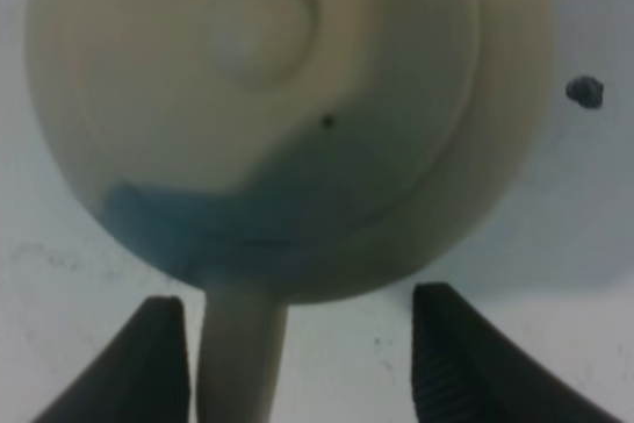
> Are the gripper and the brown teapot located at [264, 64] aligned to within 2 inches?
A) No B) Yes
B
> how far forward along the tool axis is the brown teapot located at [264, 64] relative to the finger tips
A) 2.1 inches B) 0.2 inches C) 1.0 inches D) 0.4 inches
A
